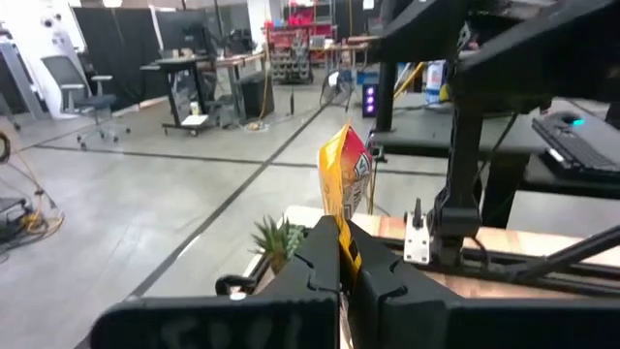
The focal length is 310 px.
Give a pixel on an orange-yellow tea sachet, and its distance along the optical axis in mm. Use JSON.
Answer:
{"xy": [346, 179], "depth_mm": 117}

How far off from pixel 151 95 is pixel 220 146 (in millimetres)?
2246

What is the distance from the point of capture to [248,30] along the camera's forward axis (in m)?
5.214

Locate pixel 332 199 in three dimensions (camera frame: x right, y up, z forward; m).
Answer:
(0.007, -0.008, 0.115)

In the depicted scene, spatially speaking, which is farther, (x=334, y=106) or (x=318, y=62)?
(x=318, y=62)

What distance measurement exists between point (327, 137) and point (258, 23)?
115.36 inches

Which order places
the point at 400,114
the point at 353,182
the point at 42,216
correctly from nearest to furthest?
the point at 353,182 < the point at 400,114 < the point at 42,216

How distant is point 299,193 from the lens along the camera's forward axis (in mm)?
2667

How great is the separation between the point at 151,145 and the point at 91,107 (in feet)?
3.343

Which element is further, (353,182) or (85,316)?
(85,316)

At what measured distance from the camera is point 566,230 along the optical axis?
1.875 metres

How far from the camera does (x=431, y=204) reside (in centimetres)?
238.4

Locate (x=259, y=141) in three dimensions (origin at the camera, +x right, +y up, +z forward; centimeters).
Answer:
(-66.4, 44.9, 389.1)

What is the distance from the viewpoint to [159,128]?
4.639 meters

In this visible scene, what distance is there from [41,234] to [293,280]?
318.6 centimetres

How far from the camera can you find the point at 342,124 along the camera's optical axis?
418.4 cm

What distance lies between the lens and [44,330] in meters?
1.621

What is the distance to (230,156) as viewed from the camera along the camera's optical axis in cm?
351.1
